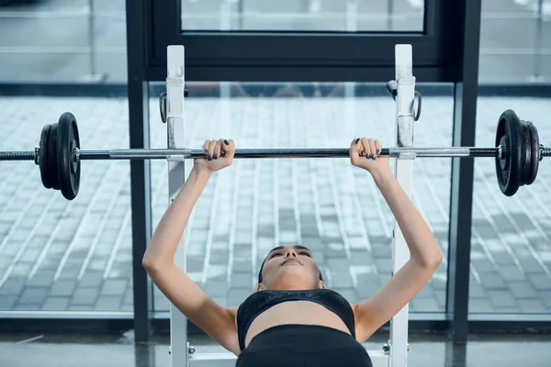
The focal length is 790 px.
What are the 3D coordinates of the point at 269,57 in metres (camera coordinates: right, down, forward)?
(-0.02, -0.44, 2.73)

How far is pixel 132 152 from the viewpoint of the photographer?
205 cm

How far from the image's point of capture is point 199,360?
215cm

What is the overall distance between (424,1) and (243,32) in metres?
0.64

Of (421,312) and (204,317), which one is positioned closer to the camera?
(204,317)

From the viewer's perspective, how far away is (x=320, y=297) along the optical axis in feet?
6.45

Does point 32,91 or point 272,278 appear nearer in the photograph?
point 272,278

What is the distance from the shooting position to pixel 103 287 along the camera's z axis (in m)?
3.00

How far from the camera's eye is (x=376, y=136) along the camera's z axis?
2932 millimetres

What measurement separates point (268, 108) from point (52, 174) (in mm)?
1097

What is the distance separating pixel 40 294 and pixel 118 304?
11.7 inches

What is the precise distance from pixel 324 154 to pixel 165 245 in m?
0.46

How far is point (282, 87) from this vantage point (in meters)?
2.83

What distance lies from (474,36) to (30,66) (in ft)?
5.06

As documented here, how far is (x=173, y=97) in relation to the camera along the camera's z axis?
209 centimetres

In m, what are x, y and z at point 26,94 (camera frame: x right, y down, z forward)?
(-0.89, -0.32, 2.83)

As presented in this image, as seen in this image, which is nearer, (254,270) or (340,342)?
(340,342)

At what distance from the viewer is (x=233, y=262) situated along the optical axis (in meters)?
3.02

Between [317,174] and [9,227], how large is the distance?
1175 mm

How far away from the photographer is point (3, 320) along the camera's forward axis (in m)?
2.92

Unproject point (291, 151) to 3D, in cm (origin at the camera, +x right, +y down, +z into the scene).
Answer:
(4, -8, 203)
